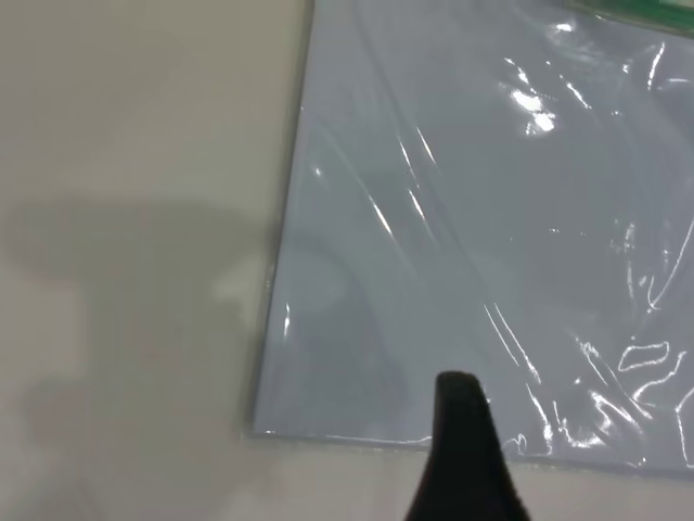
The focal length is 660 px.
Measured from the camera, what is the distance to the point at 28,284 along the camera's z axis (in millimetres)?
269

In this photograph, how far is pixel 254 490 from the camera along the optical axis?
290mm

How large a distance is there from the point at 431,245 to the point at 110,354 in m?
0.148

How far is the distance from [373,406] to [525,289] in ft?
0.303

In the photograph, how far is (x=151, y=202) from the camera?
282mm

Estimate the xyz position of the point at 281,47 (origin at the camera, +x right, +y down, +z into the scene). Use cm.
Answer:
(-3.3, -9.9, 29.8)

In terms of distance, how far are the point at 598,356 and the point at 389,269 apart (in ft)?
0.376

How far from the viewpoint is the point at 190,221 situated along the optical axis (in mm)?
286

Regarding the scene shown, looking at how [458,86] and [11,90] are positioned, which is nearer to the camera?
[11,90]

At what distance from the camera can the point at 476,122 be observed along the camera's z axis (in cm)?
31.7

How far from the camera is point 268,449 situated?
0.292 metres

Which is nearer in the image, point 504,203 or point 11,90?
point 11,90

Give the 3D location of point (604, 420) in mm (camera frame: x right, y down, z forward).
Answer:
(122, 75, 328)

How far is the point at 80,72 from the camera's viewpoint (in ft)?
0.908

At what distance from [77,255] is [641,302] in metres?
0.266

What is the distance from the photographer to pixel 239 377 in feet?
0.947

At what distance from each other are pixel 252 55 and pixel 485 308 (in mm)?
157

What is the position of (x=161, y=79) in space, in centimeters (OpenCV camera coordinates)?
(-8.2, -8.0, 28.5)

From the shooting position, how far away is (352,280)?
0.300 metres

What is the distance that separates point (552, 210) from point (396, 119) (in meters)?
0.089
